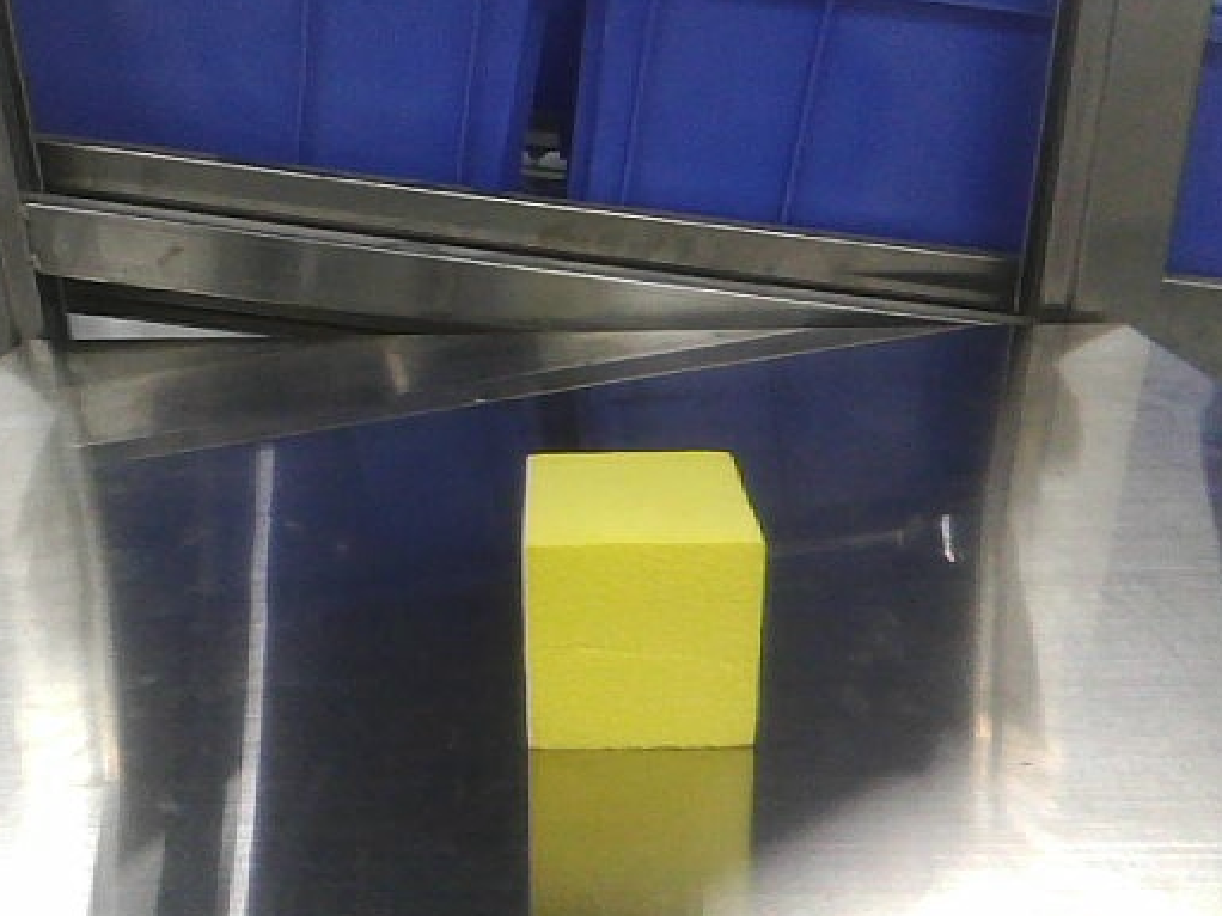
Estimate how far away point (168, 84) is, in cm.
72.0
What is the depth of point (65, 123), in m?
0.729
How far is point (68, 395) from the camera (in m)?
0.690
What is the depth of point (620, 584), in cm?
29.0
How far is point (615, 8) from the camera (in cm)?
68.6
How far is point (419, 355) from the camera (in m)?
0.681
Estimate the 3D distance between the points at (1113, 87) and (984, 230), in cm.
12.7
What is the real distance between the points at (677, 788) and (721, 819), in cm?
1.6
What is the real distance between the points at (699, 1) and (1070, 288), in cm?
26.7
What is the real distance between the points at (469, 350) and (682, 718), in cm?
41.5
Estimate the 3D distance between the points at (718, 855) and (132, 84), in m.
0.609
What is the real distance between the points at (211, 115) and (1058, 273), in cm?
51.2
